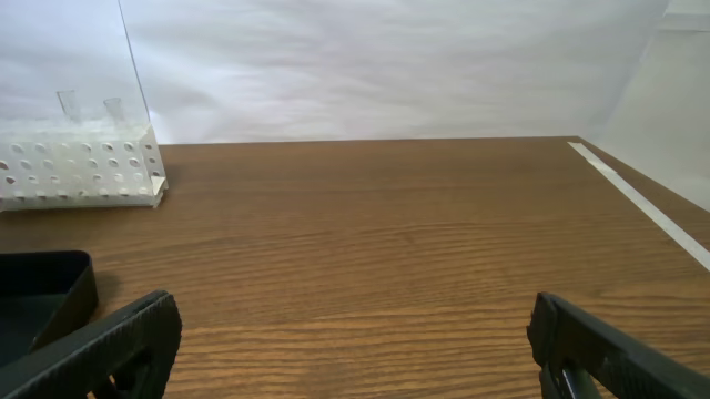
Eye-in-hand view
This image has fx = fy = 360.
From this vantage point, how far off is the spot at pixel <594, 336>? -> 2.8in
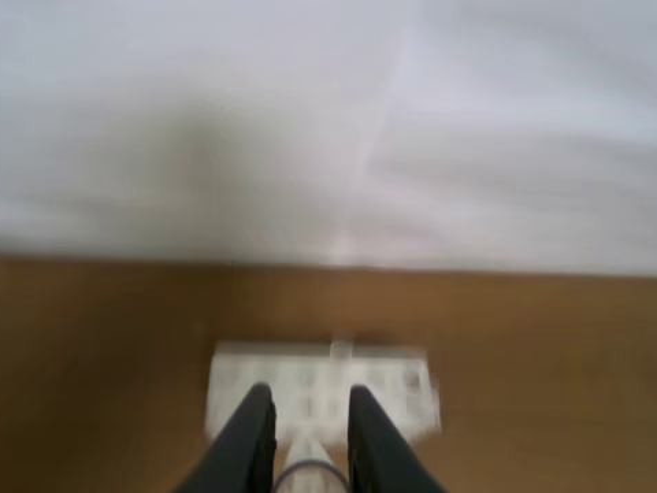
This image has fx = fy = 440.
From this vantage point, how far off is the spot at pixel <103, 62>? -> 11.8in
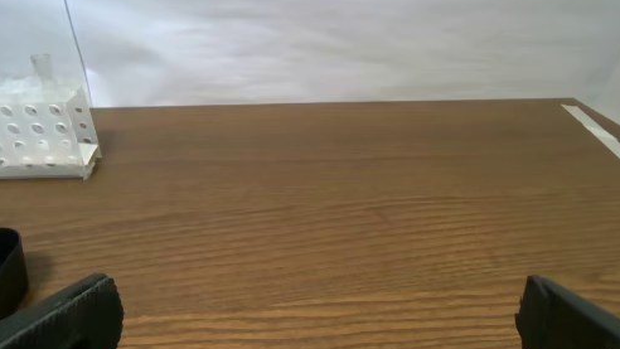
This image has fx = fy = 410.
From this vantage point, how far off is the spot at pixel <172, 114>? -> 22.8in
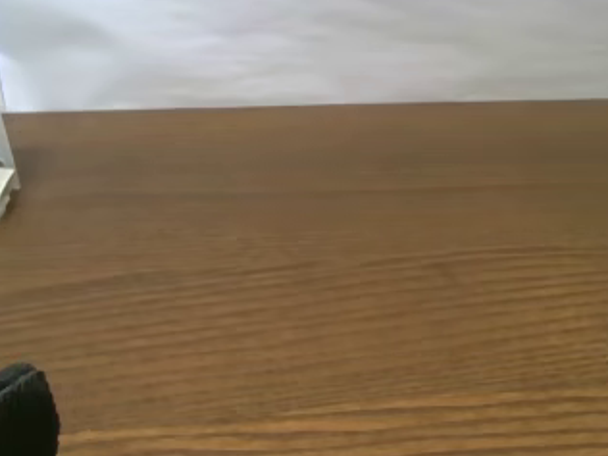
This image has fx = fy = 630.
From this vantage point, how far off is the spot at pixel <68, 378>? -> 13.1in
